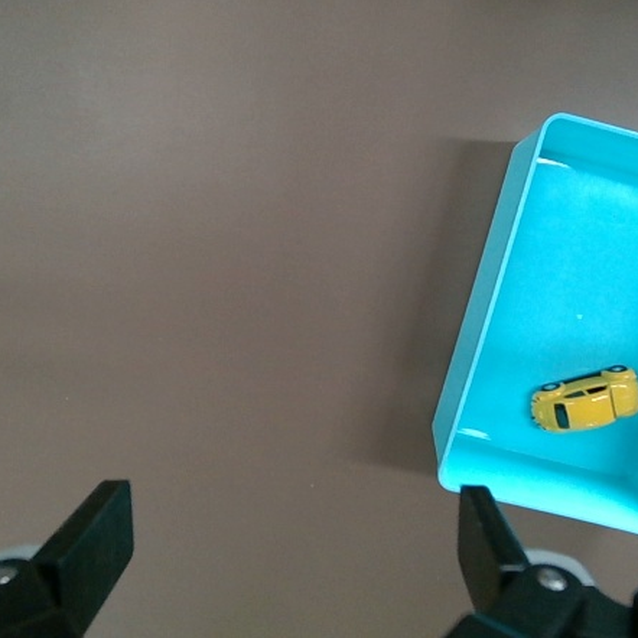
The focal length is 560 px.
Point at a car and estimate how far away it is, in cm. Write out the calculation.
Pixel: (586, 401)
Endpoints: (580, 377), (593, 428)
Size in the image = sqrt((593 - 580)^2 + (428 - 377)^2) = 53 px
Real size ≈ 4.9 cm
Distance from the camera = focal length * real size / size in the image = 560 * 4.9 / 53 = 51.8 cm
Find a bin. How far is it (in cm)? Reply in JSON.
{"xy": [479, 332], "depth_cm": 46.5}
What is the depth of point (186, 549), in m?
0.59
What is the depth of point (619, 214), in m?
0.54
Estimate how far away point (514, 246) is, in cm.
54.5
